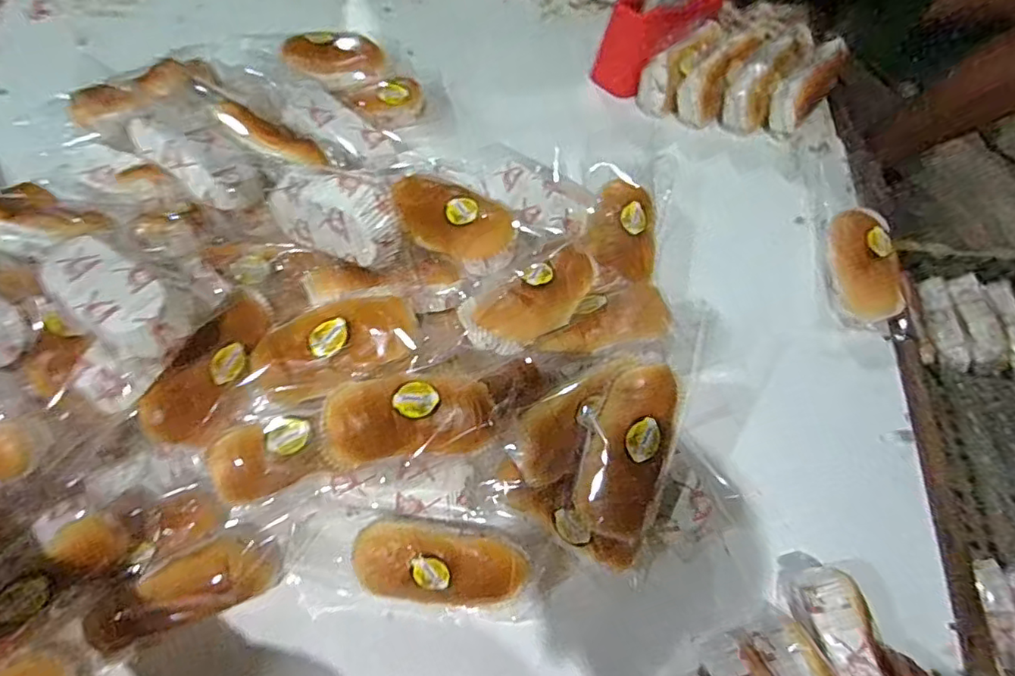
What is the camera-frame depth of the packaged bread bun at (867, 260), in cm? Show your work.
Edges: (848, 209), (880, 324)
Real size across the line of sight ~ 13.2 cm
Size in pixels = sqrt((880 - 848)**2 + (324 - 209)**2) = 119 px
Focal length ~ 580 px
Depth = focal length * real size / size in pixels = 580 * 13.2 / 119 = 64.3 cm
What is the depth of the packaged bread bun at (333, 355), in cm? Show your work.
Edges: (249, 378), (413, 313)
Real size across the line of sight ~ 14.7 cm
Size in pixels = sqrt((413 - 249)**2 + (378 - 313)**2) = 176 px
Depth = focal length * real size / size in pixels = 580 * 14.7 / 176 = 48.4 cm
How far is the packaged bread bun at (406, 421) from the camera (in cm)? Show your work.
Edges: (320, 431), (493, 404)
Real size across the line of sight ~ 13.9 cm
Size in pixels = sqrt((493 - 320)**2 + (431 - 404)**2) = 175 px
Depth = focal length * real size / size in pixels = 580 * 13.9 / 175 = 46.1 cm
